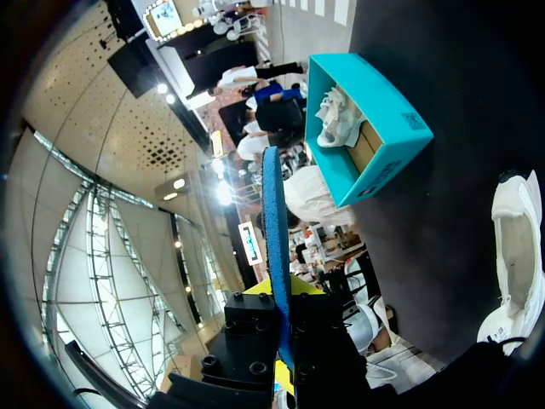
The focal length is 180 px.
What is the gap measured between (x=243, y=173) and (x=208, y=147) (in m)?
2.776

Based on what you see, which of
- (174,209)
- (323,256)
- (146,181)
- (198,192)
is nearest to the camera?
(323,256)

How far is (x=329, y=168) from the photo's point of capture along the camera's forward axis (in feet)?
2.014

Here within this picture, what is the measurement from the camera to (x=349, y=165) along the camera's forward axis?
0.613 metres

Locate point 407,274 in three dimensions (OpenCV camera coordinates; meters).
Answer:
(0.403, 0.214, 0.460)

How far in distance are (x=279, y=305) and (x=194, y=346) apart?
6.181 metres

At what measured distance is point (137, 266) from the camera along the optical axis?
3.618m

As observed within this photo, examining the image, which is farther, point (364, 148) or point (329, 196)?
point (329, 196)

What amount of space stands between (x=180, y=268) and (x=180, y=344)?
251.9cm

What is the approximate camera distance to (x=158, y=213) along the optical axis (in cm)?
487.3

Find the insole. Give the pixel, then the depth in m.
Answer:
[272,214], 0.080 m

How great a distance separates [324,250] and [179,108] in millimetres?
6560

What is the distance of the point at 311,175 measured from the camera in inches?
44.82

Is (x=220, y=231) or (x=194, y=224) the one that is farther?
(x=220, y=231)

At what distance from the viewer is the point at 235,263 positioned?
6794 mm

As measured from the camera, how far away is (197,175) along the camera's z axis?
5.973m

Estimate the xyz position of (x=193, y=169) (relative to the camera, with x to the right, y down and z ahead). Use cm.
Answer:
(-333.2, -145.3, 588.1)

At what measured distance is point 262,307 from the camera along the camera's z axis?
0.075 metres
